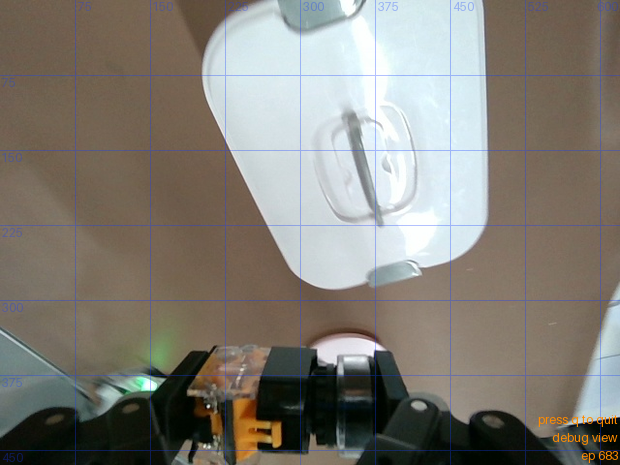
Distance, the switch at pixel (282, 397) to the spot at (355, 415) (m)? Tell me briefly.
Best guess: 0.024 m.
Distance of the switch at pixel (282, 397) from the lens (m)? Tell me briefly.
Close to 0.121 m.
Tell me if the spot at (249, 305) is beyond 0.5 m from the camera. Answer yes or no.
yes
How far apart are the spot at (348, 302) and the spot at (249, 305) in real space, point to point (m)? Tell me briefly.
Roughly 0.192 m in a straight line.
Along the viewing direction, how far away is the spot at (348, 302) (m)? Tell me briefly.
Somewhere near 0.736 m.
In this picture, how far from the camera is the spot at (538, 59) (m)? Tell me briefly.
0.460 m, roughly.
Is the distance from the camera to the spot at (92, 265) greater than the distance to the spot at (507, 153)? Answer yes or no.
yes
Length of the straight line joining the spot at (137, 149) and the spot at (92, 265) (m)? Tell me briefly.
Best guess: 0.255 m.
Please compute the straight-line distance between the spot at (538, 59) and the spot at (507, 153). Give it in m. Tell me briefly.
roughly 0.128 m
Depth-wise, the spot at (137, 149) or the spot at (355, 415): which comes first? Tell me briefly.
The spot at (355, 415) is the nearer one.
